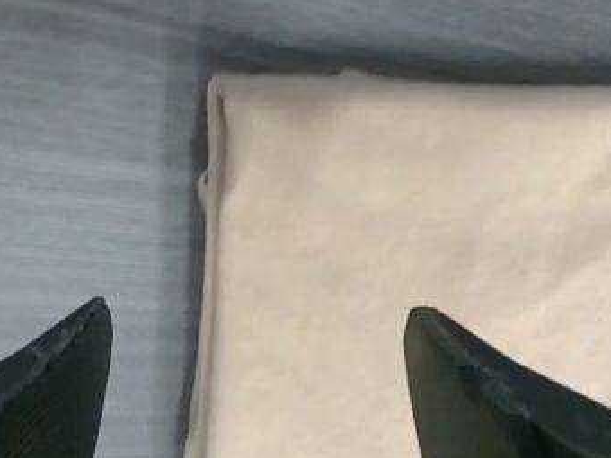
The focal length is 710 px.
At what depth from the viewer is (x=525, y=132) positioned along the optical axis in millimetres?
227

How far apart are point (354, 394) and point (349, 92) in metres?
0.106

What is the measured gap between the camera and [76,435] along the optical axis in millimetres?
117

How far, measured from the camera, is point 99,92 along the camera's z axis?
19.8 centimetres

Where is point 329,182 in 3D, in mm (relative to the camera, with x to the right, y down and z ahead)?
(7, -14, 209)

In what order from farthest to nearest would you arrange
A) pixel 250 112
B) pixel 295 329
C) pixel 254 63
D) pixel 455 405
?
pixel 295 329 → pixel 254 63 → pixel 250 112 → pixel 455 405

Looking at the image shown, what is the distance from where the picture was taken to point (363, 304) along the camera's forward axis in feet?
0.773

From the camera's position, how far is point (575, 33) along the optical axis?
243 millimetres

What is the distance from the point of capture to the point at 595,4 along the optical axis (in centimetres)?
24.0

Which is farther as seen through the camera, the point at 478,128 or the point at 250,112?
the point at 478,128

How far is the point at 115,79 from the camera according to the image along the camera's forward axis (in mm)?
198

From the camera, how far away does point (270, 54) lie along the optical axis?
0.210 meters

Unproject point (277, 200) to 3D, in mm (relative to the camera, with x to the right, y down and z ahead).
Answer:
(-8, -8, 203)

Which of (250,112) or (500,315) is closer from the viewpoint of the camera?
(250,112)

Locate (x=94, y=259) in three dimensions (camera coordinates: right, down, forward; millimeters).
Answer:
(-67, 10, 223)

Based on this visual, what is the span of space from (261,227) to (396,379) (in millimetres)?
82

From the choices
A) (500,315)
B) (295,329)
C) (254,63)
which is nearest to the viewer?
(254,63)

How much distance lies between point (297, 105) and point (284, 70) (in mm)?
24

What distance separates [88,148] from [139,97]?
2.1 cm

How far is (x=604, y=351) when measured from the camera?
0.943ft

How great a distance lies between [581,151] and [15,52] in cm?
17.7

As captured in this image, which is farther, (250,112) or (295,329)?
(295,329)

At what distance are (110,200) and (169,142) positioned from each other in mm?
26
